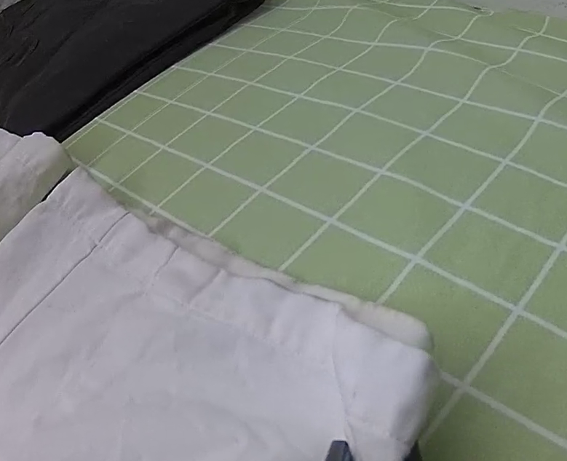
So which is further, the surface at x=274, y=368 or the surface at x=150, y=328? The surface at x=150, y=328
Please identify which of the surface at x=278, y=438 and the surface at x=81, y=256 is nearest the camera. The surface at x=278, y=438
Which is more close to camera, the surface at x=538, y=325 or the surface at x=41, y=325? The surface at x=538, y=325
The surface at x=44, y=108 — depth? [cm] 40.2 cm
